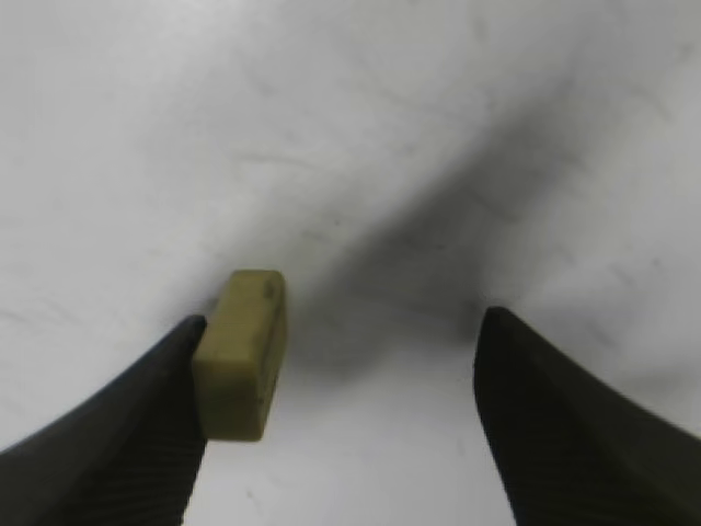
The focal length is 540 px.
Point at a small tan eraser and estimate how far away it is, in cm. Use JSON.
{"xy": [242, 353], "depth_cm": 9.9}
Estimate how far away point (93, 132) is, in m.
0.11
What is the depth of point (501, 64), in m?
0.10
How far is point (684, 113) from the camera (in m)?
0.10
